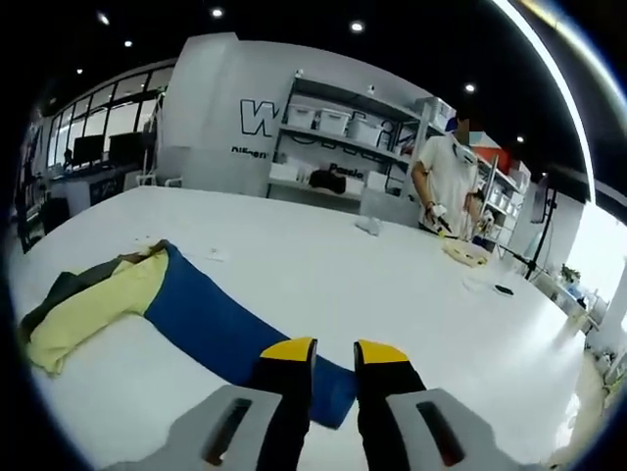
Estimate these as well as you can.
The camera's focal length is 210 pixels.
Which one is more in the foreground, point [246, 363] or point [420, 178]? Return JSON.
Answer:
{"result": "point [246, 363]"}
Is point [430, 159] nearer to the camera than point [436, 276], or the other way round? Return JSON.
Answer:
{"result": "point [436, 276]"}
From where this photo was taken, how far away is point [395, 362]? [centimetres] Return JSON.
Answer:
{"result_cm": 7.9}
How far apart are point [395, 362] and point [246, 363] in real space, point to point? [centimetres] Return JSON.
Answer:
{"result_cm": 20.3}
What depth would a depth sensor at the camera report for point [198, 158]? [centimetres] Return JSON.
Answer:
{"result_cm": 105.8}
